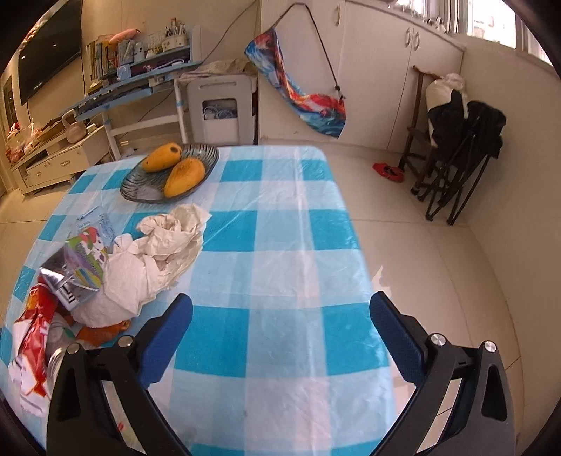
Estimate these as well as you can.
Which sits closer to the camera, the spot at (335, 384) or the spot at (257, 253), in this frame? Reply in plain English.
The spot at (335, 384), it seems.
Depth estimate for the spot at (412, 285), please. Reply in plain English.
Somewhere near 65.0 cm.
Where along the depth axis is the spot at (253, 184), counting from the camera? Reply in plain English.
26.8 cm or so.
